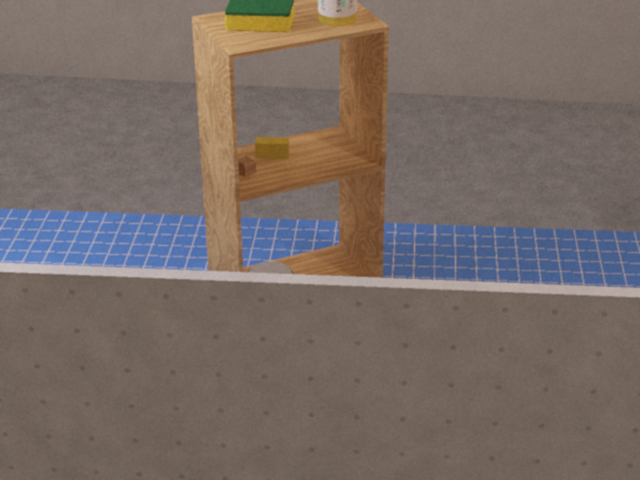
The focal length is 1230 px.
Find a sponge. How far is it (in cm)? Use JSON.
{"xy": [259, 15], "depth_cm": 193.4}
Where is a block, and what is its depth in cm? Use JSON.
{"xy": [272, 148], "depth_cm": 211.2}
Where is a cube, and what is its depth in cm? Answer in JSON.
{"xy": [246, 166], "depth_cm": 205.7}
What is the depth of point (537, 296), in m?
1.472
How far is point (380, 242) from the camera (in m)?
2.174
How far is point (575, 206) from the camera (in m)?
3.853
